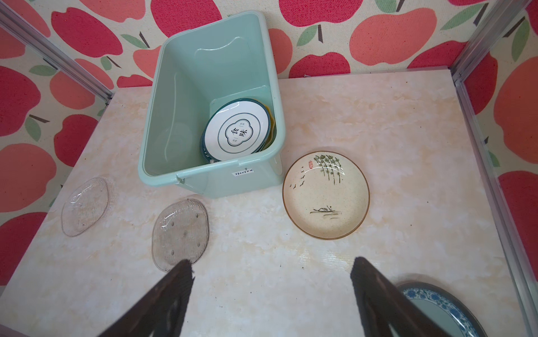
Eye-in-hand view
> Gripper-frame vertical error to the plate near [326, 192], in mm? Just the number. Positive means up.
-162
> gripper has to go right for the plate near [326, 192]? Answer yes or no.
yes
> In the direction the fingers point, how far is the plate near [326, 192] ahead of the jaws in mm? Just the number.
286
